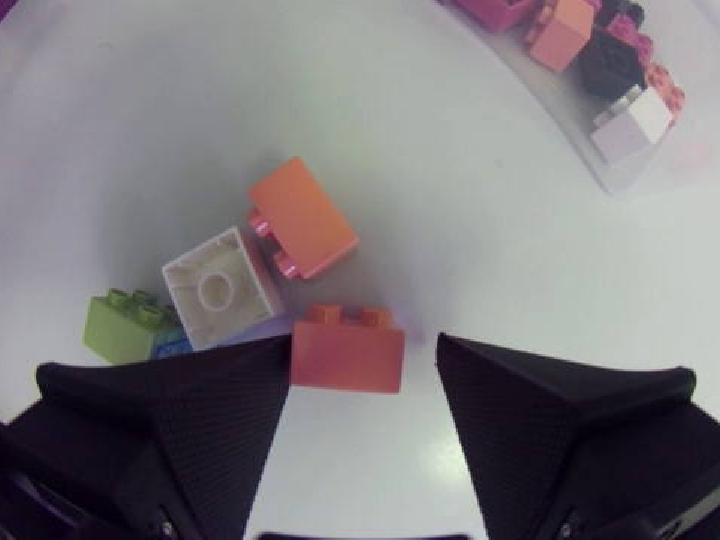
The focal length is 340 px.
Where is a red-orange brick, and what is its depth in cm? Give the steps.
Position in the image: (348, 350)
Edges: (293, 343), (402, 352)
Apparent size = √((402 - 293)² + (352 - 343)²) = 109 px
Actual size ≈ 3.1 cm
Depth = focal length · actual size / apparent size = 340 · 3.1 / 109 = 9.7 cm
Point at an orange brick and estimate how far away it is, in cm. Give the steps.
Position in the image: (305, 218)
Edges: (273, 239), (329, 198)
Apparent size = √((329 - 273)² + (239 - 198)²) = 69 px
Actual size ≈ 2.0 cm
Depth = focal length · actual size / apparent size = 340 · 2.0 / 69 = 9.9 cm
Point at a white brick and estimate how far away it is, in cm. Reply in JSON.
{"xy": [219, 285], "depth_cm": 10.4}
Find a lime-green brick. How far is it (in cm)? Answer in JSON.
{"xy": [123, 324], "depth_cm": 8.9}
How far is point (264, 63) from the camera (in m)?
0.133
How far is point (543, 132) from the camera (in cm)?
13.5
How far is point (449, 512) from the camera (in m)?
0.116
